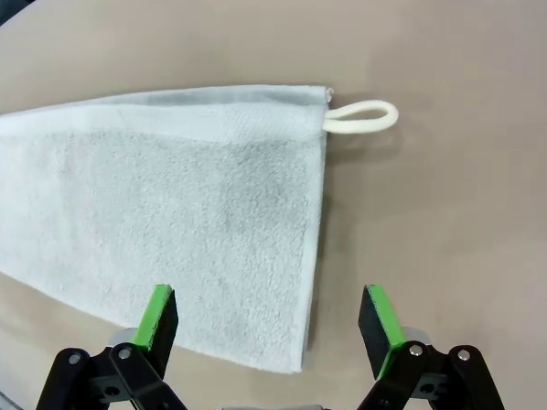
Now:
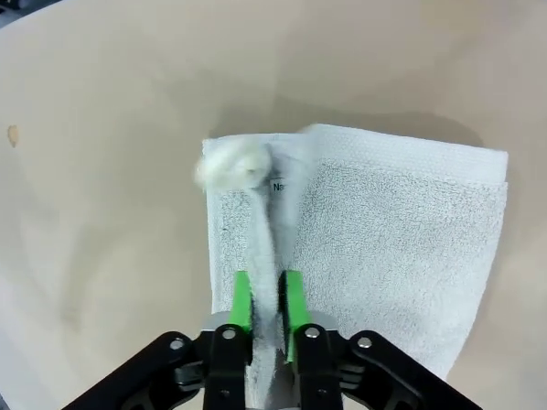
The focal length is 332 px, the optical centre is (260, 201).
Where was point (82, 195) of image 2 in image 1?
out of view
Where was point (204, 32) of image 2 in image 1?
[5, 61]
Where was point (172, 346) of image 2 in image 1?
on the gripper
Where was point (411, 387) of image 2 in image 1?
on the gripper
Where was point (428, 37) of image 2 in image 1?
[85, 22]
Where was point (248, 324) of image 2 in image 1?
on the gripper
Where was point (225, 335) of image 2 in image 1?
on the gripper
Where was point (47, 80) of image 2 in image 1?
out of view
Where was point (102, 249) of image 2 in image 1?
out of view
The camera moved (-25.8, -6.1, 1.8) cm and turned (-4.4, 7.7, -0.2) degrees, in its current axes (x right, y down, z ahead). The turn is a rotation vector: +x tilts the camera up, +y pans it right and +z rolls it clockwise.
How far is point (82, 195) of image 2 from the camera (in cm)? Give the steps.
Same point in image 1: out of view, so can't triangulate
Depth by eye ≈ 22.6 cm
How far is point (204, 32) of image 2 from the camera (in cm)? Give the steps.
Same point in image 1: (5, 61)
Lens distortion: too large to triangulate
Depth by eye ≈ 17.9 cm
